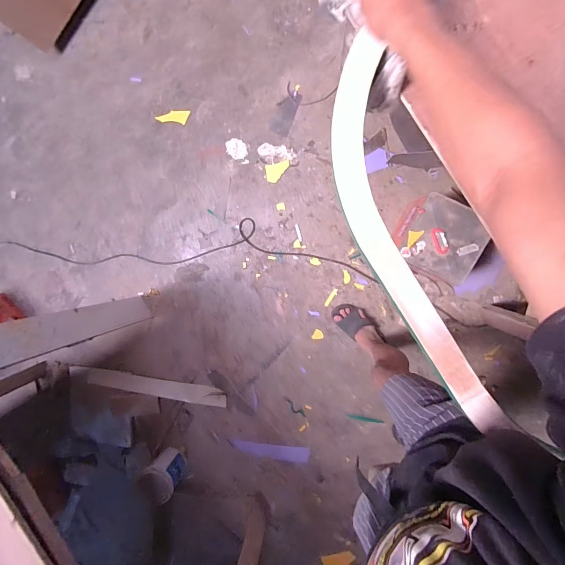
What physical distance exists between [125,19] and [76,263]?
1080 millimetres

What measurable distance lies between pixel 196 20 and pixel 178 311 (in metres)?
1.23

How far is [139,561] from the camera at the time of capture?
1499mm

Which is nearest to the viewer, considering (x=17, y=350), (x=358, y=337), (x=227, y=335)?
(x=17, y=350)

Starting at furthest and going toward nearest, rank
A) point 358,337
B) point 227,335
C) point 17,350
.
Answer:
1. point 227,335
2. point 358,337
3. point 17,350

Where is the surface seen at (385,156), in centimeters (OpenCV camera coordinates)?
(41.2, -50.4, 127.8)

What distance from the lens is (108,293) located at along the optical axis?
1.50 m

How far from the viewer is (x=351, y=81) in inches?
16.88

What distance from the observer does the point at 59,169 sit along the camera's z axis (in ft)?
4.80

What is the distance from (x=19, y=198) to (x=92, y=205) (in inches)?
16.06

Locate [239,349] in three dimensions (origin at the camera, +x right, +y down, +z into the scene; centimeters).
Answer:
(-19.1, 30.0, 142.4)

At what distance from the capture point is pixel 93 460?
1.54 m

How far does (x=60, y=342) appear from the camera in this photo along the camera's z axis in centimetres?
96.4

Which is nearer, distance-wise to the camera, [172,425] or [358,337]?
[358,337]

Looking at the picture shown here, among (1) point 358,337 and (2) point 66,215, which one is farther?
(2) point 66,215

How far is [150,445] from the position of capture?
1.51 metres

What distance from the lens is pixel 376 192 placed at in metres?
1.29

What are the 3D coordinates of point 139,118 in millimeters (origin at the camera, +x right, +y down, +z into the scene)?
(-624, -713, 1386)

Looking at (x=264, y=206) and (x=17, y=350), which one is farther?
(x=264, y=206)

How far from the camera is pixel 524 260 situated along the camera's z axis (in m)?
0.21

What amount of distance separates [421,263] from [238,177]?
2.661ft

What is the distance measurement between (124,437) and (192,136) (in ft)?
4.65

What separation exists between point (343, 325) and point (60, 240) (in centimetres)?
137.4
